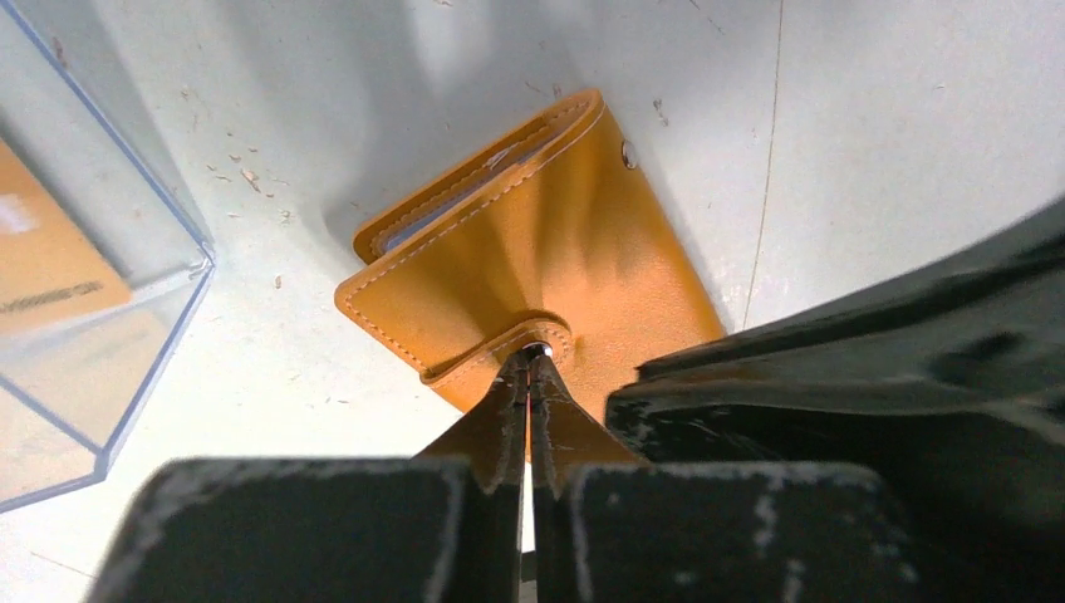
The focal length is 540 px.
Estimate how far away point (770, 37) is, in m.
0.13
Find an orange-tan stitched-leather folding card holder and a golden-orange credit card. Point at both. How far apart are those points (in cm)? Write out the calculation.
Orange-tan stitched-leather folding card holder: at (526, 254), depth ≈ 13.5 cm
Golden-orange credit card: at (60, 283), depth ≈ 12.9 cm
Difference in the image plane ≈ 11.3 cm
Depth difference = 13.5 - 12.9 = 0.6 cm
Total distance = sqrt(difference in the image plane^2 + depth difference^2) = sqrt(11.3^2 + 0.6^2) = 11.3 cm
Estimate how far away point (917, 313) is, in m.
0.08
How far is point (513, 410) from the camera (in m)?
0.10
